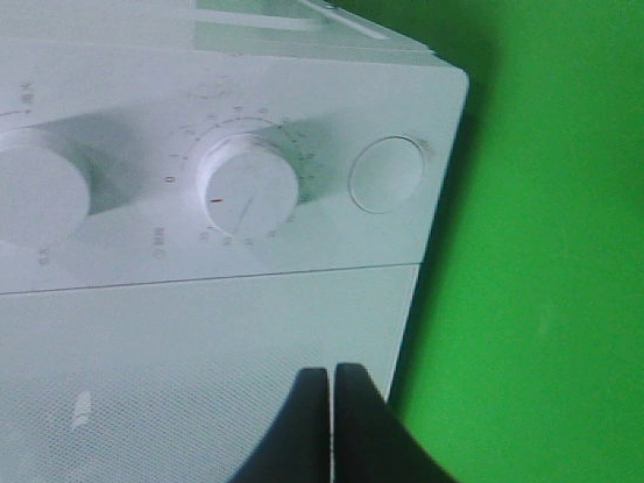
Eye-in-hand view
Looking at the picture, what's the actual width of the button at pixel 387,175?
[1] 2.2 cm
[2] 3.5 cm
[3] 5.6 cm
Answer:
[2] 3.5 cm
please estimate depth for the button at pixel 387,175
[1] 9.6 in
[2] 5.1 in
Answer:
[1] 9.6 in
